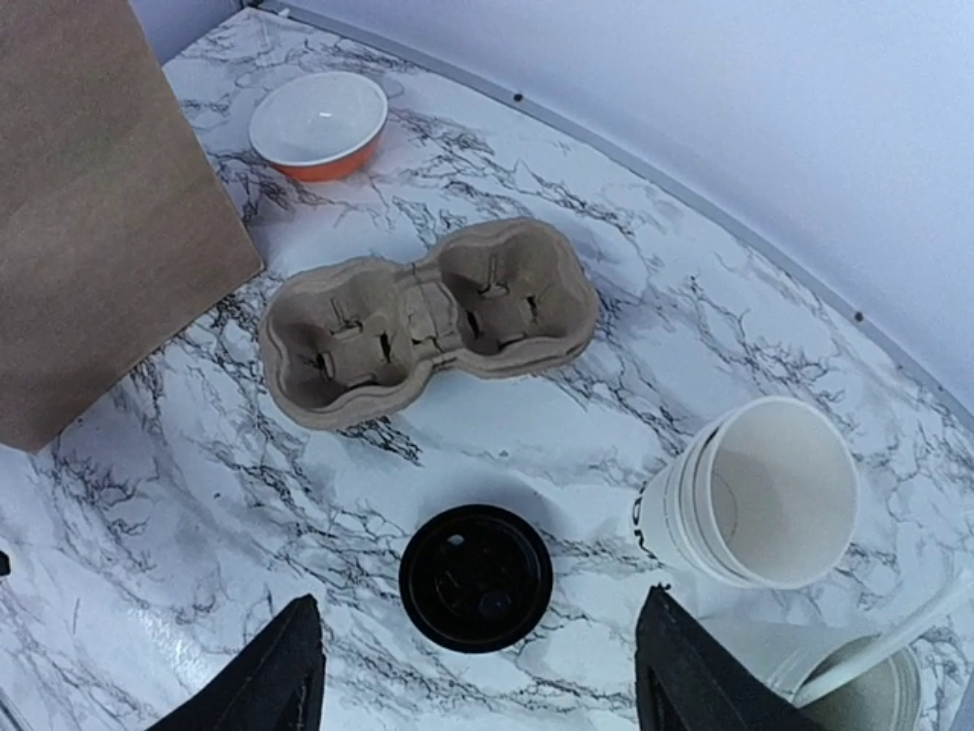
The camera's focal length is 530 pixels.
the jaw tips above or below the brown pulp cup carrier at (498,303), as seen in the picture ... Below.
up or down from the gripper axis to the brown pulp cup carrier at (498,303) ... Down.
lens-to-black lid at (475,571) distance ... 0.304m.
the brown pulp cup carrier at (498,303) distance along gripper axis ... 0.290m.
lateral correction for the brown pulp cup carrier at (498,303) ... Right.
